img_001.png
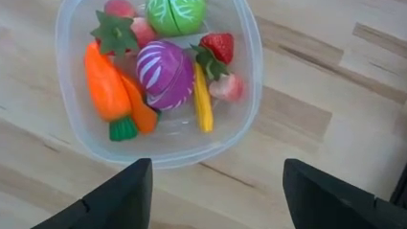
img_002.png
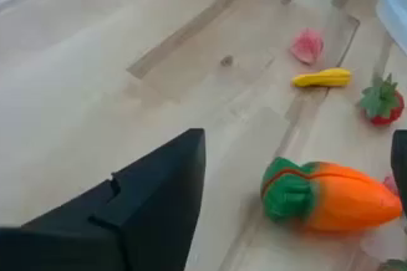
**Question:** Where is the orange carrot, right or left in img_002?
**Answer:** right

